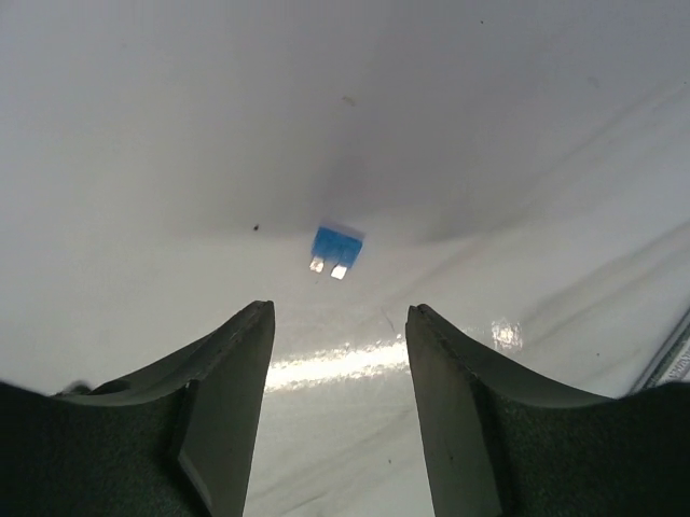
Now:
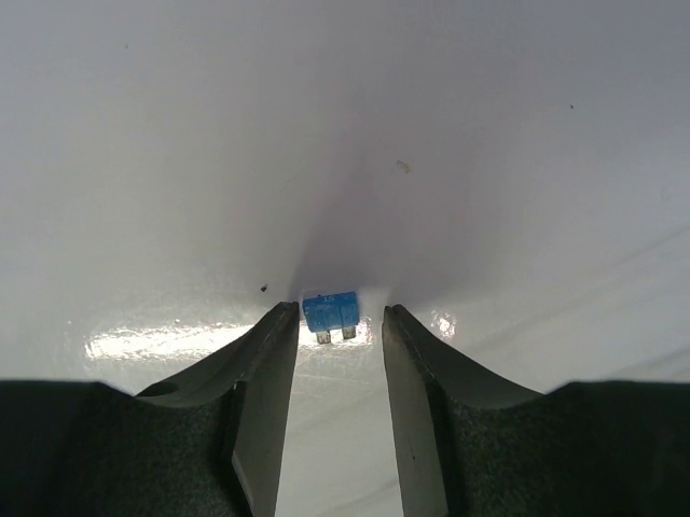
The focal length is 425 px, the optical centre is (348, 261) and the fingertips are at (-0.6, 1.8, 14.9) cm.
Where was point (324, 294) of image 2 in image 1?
[328, 230]
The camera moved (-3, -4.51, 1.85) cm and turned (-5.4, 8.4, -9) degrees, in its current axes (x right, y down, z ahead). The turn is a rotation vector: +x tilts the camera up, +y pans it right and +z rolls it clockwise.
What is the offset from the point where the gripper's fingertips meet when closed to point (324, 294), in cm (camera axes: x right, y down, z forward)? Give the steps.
Match in image 1: (328, 230)
Lens distortion: small
Corrected for the turn = (328, 230) rotated by (5.4, -8.4, 9) degrees = (273, 181)
Parallax in y = 181 - 294 = -113 px
Pixels from centre = 181 - 261 = -80 px
Depth = (focal length × move down - pixels from centre × move ahead) / parallax = (425 × (-4.51) - (-80) × 1.85) / (-113) = (-1916.75 - (-148)) / (-113) = -1768.75 / (-113) = 15.7 cm
Right of the camera = (x - centre x) × depth / focal length = (324 - 348) × 15.7 / 425 = -0.9 cm
Down from the camera = (y - centre y) × depth / focal length = (294 - 261) × 15.7 / 425 = 1.2 cm
Offset = (right, down, depth) - fingertips = (-0.9, 1.2, 15.7) - (-0.6, 1.8, 14.9) = (-0.3, -0.6, 0.8) cm
Between the fingers? maybe
